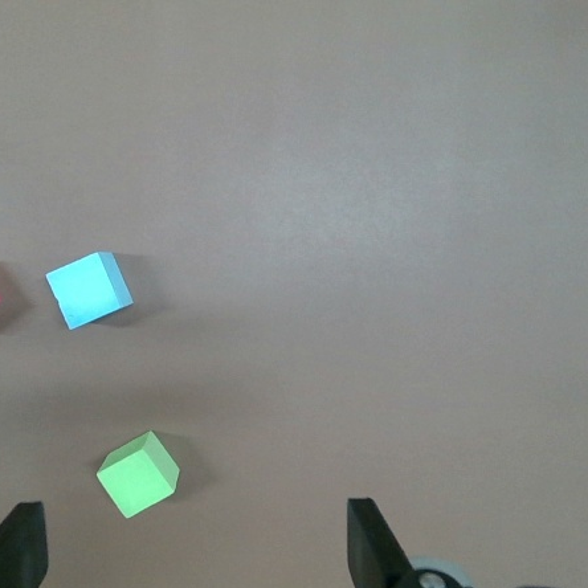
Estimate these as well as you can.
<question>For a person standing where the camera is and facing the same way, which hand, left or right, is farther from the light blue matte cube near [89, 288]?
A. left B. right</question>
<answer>B.</answer>
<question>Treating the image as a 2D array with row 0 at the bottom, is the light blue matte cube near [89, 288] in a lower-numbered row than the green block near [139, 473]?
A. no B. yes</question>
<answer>A.</answer>
